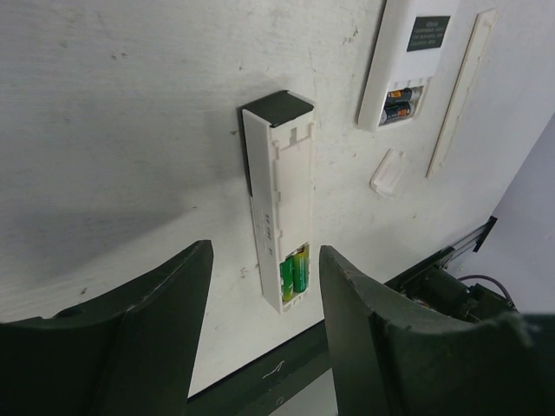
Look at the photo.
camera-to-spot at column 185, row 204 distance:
0.161 metres.
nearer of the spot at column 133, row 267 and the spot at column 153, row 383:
The spot at column 153, row 383.
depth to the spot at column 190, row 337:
0.115 metres.
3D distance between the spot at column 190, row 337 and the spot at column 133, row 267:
0.061 metres.
